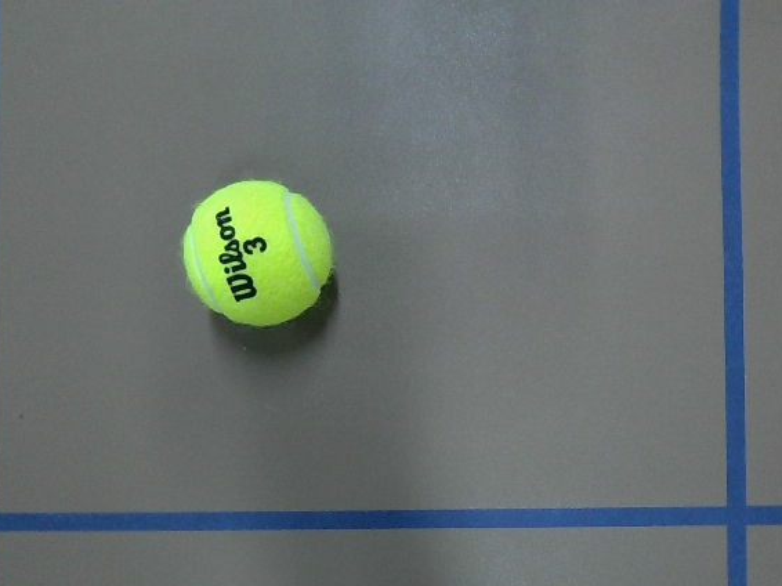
Prompt: How wide must the gripper open to fit around the ball at 257,248? Tell me briefly.
Response: 2.6 inches or so.

Prompt: What depth would a depth sensor at the camera report for the ball at 257,248? Tell me briefly.
Response: Roughly 10.9 inches from the viewpoint.

